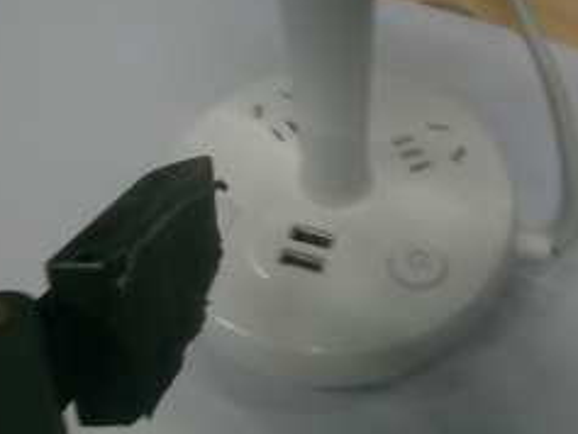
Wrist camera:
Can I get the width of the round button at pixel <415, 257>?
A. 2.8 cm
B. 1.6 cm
B

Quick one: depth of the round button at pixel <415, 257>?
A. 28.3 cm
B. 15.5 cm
B

